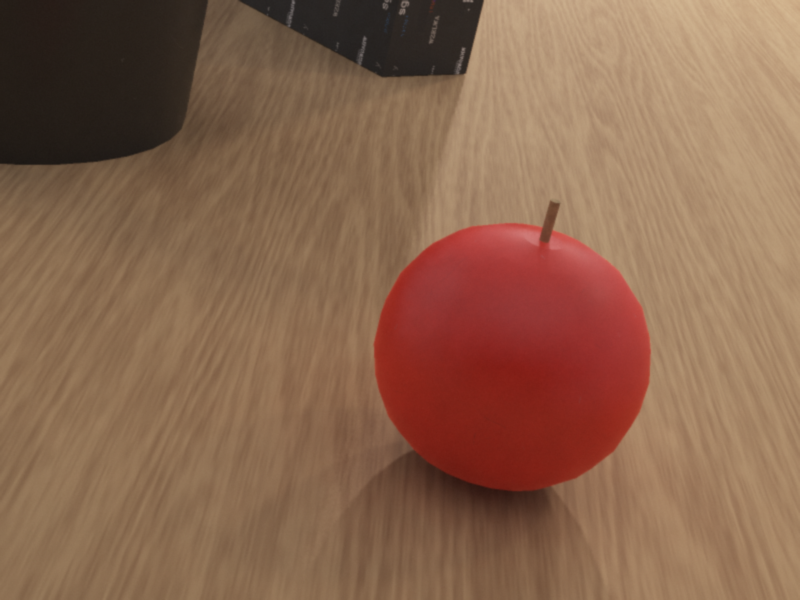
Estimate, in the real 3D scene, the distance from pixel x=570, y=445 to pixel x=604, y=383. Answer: 1.6 cm
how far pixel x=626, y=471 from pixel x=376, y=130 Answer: 25.1 cm
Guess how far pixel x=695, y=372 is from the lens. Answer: 43.5 cm
